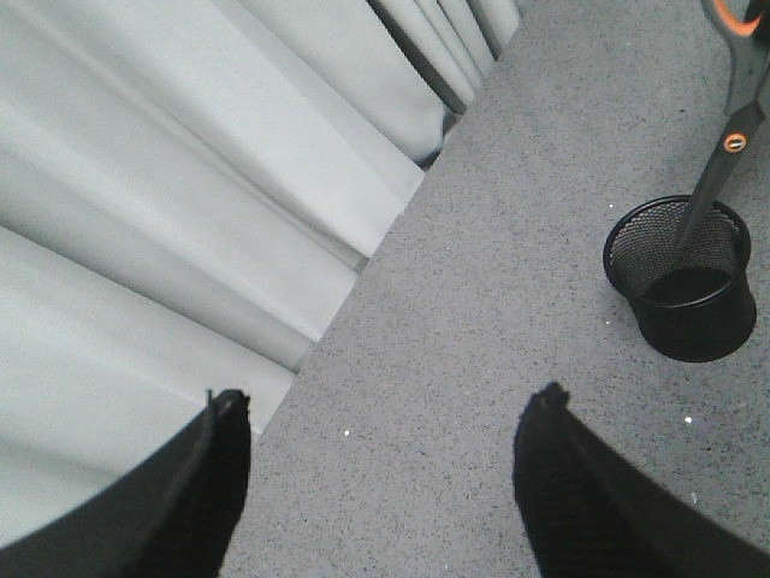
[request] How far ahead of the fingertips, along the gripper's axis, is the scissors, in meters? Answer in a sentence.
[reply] For the fingertips to be even with the scissors, the arm must advance 0.241 m.
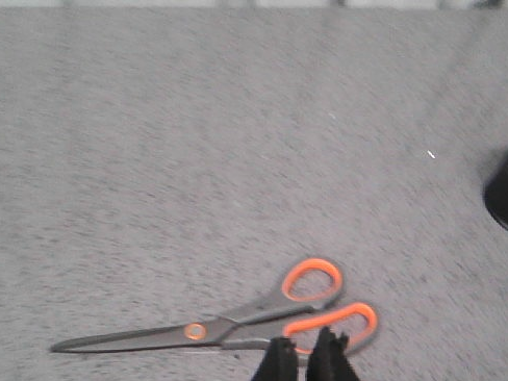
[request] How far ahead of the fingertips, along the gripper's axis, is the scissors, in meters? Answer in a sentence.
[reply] For the fingertips to be even with the scissors, the arm must advance 0.189 m.
